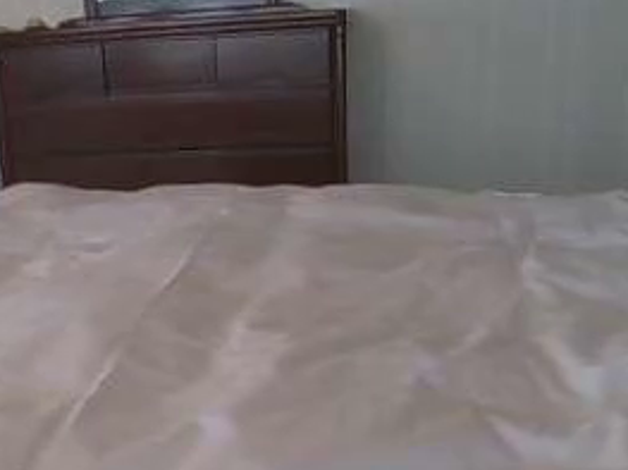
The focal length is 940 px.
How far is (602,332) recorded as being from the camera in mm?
880

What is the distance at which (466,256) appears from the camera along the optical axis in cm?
117.4

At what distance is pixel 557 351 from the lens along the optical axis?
0.837 meters

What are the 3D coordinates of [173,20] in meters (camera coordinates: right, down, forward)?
(-0.446, -0.672, 2.985)

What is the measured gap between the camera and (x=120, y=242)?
1196mm

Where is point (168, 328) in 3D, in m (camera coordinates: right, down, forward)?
(-0.139, 0.088, 0.881)

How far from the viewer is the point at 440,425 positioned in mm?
673

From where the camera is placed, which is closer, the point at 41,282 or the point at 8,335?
the point at 8,335

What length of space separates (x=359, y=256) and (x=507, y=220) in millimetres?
312

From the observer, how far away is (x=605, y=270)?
3.630ft

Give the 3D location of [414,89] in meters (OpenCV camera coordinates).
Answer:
(0.337, -0.502, 3.433)

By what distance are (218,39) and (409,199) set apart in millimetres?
1649

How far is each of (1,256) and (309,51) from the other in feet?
6.320

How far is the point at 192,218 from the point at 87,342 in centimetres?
51.8

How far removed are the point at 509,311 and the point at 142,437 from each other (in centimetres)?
44.5

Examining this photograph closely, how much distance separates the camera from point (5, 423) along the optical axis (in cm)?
65.5

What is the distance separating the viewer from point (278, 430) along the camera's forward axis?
64.3cm

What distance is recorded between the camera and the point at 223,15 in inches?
119.11

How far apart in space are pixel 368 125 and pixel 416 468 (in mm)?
2905
